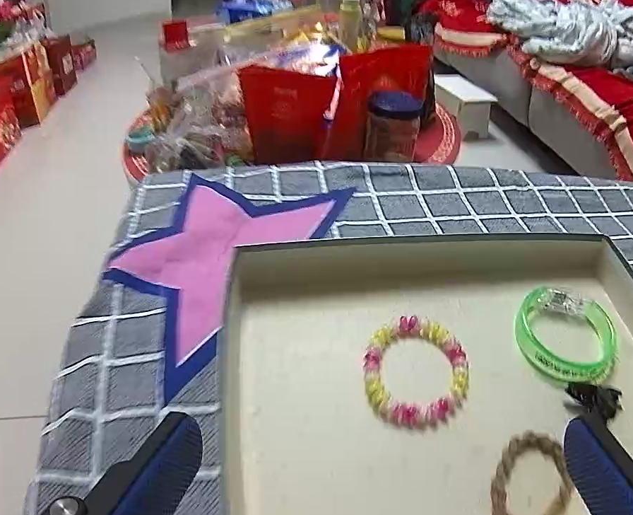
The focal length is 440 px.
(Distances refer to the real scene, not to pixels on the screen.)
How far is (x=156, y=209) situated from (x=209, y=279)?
0.340 ft

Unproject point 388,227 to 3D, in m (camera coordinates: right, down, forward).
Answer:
(0.059, -0.025, 0.356)

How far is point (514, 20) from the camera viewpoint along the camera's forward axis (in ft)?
4.61

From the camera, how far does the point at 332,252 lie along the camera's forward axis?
287 millimetres

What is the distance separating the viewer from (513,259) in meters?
0.30

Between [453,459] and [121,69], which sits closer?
[453,459]

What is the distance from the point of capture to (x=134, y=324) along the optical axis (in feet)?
0.91

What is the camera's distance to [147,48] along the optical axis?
2.91 m

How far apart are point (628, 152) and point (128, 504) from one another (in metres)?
1.30

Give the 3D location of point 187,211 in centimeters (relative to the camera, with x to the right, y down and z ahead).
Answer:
(-11.0, -4.0, 35.8)

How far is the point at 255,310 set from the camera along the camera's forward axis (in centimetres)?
28.5

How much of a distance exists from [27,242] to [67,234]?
16.3 centimetres

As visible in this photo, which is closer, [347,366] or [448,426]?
[448,426]

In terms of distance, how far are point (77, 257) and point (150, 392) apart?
1.15 metres

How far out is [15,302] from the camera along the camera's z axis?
1.05m

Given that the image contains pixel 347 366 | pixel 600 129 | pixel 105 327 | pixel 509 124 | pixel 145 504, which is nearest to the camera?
pixel 145 504

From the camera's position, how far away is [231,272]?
0.27 metres

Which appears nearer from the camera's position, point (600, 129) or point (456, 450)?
point (456, 450)

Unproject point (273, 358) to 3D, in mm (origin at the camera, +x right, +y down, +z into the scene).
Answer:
(-26, 60, 256)

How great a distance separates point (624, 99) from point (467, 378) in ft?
4.12

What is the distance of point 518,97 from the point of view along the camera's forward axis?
1.48 meters

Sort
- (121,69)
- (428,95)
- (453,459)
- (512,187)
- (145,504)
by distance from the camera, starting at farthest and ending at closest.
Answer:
(121,69), (428,95), (512,187), (453,459), (145,504)

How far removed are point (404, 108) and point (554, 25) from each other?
3.501ft
